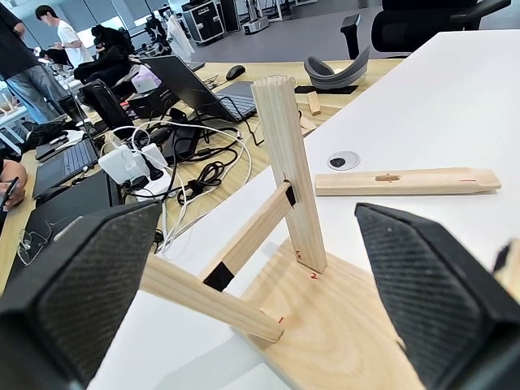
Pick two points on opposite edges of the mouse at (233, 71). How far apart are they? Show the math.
True size ≈ 9.8 cm
Edges: (225, 77), (243, 66)
Size in pixels = √((243 - 225)² + (77 - 66)²) = 21 px
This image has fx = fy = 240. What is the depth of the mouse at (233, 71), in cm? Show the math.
Depth = focal length · true size / size in pixels = 240 · 9.8 / 21 = 112.0 cm
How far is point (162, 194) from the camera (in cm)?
54.4
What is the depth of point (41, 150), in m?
1.196
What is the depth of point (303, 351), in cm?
24.3
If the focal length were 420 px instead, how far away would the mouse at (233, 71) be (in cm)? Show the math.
Depth = focal length · true size / size in pixels = 420 · 9.8 / 21 = 196.0 cm
